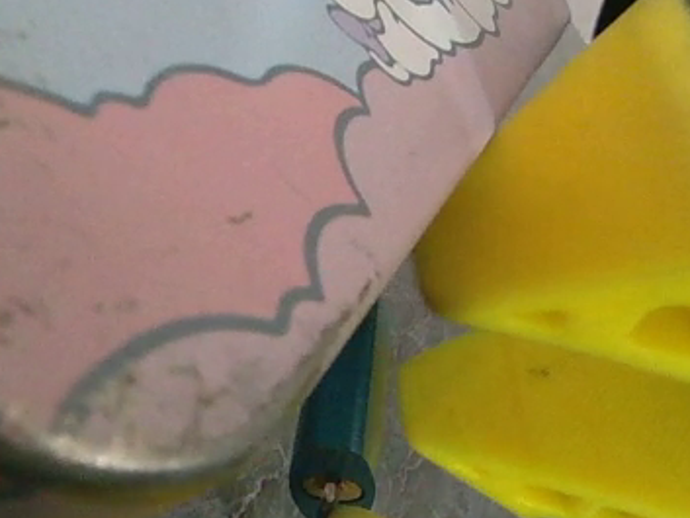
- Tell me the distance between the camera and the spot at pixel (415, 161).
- 7.2 cm
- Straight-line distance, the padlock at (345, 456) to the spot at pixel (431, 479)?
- 8.6 cm
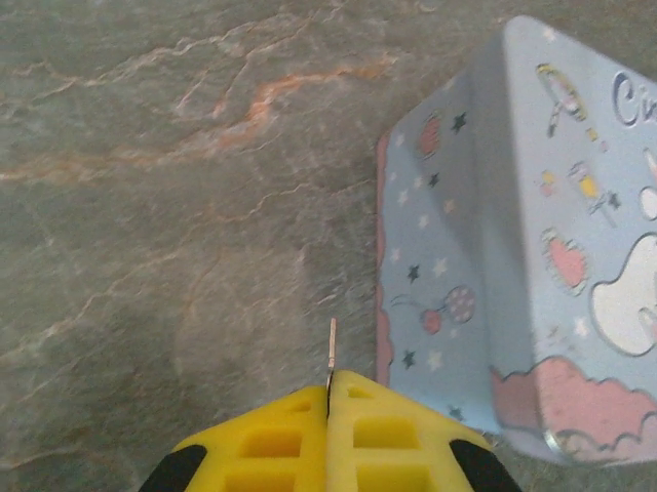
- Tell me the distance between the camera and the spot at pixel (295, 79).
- 17.4 cm
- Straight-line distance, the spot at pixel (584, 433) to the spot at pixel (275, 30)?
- 18.0 cm
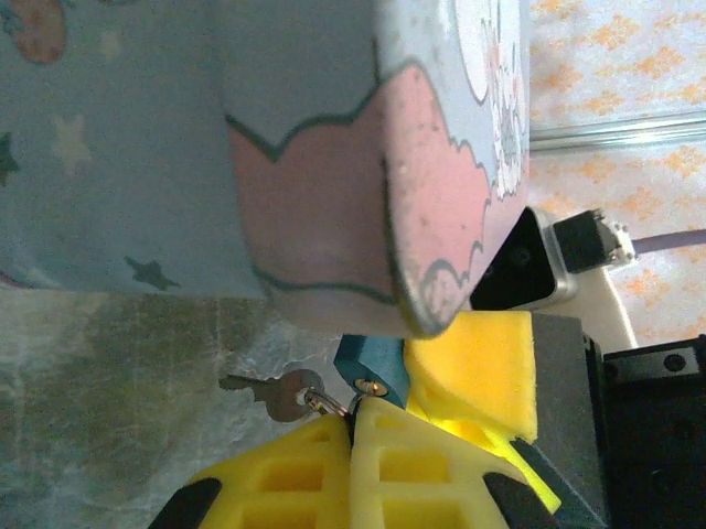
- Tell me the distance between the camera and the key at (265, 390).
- 14.0 cm
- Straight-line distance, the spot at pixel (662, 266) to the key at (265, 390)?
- 72.7 cm
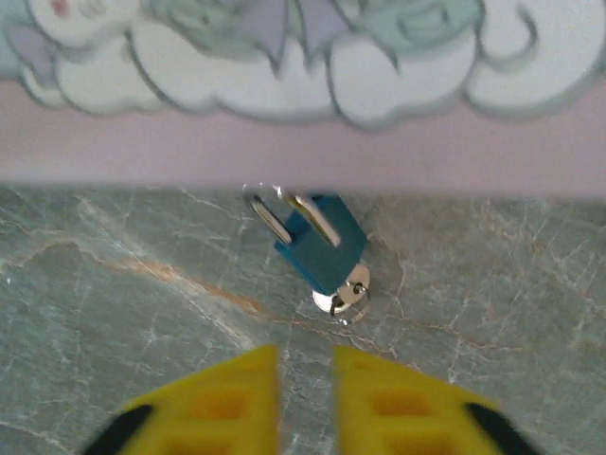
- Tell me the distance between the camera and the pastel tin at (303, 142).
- 5.0 cm
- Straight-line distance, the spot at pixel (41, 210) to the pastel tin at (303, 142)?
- 11.9 cm
